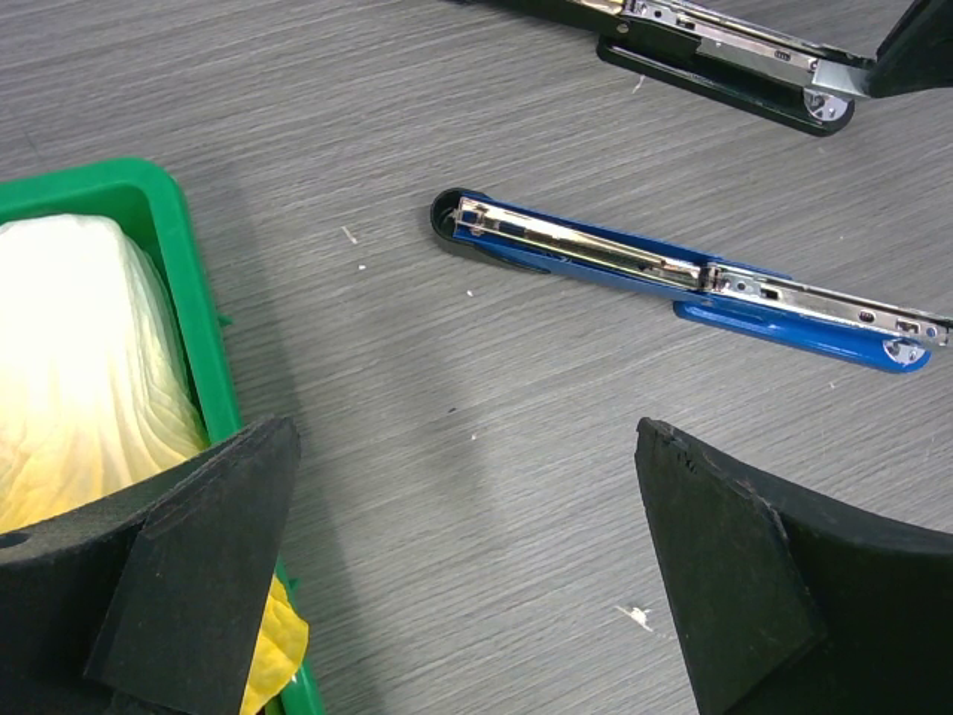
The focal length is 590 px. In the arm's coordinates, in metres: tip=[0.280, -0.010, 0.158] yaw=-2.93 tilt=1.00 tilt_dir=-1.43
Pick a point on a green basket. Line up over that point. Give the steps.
Green basket: at (134, 192)
Going straight down, the gripper lands at: (434, 431)
Offset right in the picture ~ -0.120 m
Offset up in the picture ~ 0.092 m
Picture right, in the arm's axes = (cos(yaw), sin(yaw)) = (cos(-2.93), sin(-2.93)) = (-0.978, -0.210)
Picture up, in the arm's axes = (-sin(yaw), cos(yaw)) = (0.210, -0.978)
Move = offset right * picture right + offset up * picture up = -0.120 * (-0.978, -0.210) + 0.092 * (0.210, -0.978) = (0.137, -0.065) m
Goal = tip + move = (0.280, -0.010) + (0.137, -0.065) = (0.417, -0.075) m
Distance to move = sqrt(0.137**2 + (-0.065)**2) = 0.152 m
Lined up before the move (within 0.02 m)? 0.152 >= 0.02, so no
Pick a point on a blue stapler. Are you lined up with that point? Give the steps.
Blue stapler: at (752, 301)
Going straight down, the gripper lands at: (434, 431)
Offset right in the picture ~ 0.158 m
Offset up in the picture ~ 0.064 m
Picture right, in the arm's axes = (cos(yaw), sin(yaw)) = (cos(-2.93), sin(-2.93)) = (-0.978, -0.210)
Picture up, in the arm's axes = (-sin(yaw), cos(yaw)) = (0.210, -0.978)
Move = offset right * picture right + offset up * picture up = 0.158 * (-0.978, -0.210) + 0.064 * (0.210, -0.978) = (-0.141, -0.096) m
Goal = tip + move = (0.280, -0.010) + (-0.141, -0.096) = (0.139, -0.106) m
Distance to move = sqrt((-0.141)**2 + (-0.096)**2) = 0.171 m
Lined up (within 0.02 m)? 0.171 >= 0.02, so no
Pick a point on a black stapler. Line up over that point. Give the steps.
Black stapler: at (782, 78)
Going straight down, the gripper lands at: (434, 431)
Offset right in the picture ~ 0.182 m
Offset up in the picture ~ 0.186 m
Picture right, in the arm's axes = (cos(yaw), sin(yaw)) = (cos(-2.93), sin(-2.93)) = (-0.978, -0.210)
Picture up, in the arm's axes = (-sin(yaw), cos(yaw)) = (0.210, -0.978)
Move = offset right * picture right + offset up * picture up = 0.182 * (-0.978, -0.210) + 0.186 * (0.210, -0.978) = (-0.139, -0.220) m
Goal = tip + move = (0.280, -0.010) + (-0.139, -0.220) = (0.141, -0.230) m
Distance to move = sqrt((-0.139)**2 + (-0.220)**2) = 0.260 m
Lined up before the move (within 0.02 m)? 0.260 >= 0.02, so no
